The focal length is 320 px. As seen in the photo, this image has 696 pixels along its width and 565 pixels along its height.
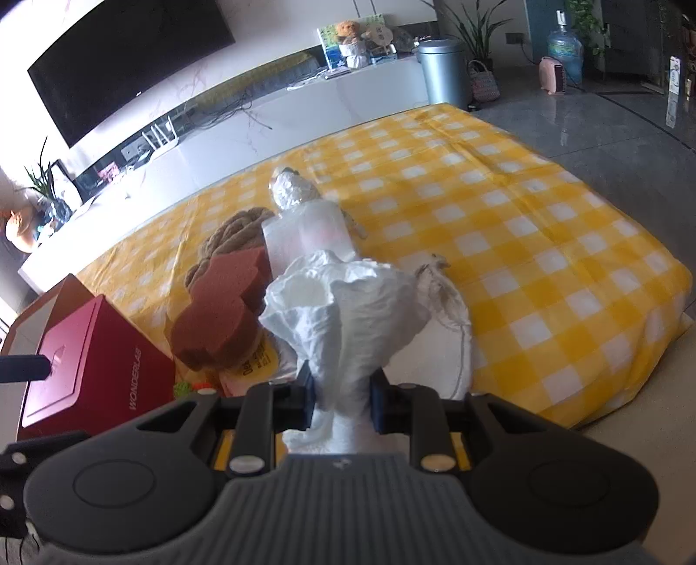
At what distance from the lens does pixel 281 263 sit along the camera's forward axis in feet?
0.921

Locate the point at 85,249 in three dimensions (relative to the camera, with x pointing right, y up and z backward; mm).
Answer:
(-1737, 298, -1667)

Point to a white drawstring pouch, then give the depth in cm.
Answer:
[448,330], 24.6 cm

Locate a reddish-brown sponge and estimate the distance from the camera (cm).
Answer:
(222,304), 25.5 cm

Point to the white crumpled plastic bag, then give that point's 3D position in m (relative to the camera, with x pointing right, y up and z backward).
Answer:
[343, 313], at (0.000, -0.007, -0.115)

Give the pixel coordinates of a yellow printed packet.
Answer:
[258, 363]

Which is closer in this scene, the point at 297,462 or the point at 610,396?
the point at 297,462

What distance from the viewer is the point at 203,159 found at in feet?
5.056

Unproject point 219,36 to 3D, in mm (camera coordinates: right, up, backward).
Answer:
(-643, 1324, -1192)

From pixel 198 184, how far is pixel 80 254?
3.389ft

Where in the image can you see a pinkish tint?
(309, 234)

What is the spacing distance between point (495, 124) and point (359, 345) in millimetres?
1591

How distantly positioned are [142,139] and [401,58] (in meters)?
1.582

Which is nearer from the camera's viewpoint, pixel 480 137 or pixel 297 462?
pixel 297 462

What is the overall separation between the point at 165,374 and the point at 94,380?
0.336 ft

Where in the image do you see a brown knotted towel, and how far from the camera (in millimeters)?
(226, 234), 348 millimeters

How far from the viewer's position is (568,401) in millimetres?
188

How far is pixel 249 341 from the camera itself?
0.244m

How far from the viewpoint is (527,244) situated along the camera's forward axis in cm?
28.7

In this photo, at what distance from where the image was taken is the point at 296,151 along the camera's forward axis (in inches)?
22.45

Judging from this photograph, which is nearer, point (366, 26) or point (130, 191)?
point (366, 26)

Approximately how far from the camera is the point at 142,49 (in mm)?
1094

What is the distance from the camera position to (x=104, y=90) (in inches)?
45.91
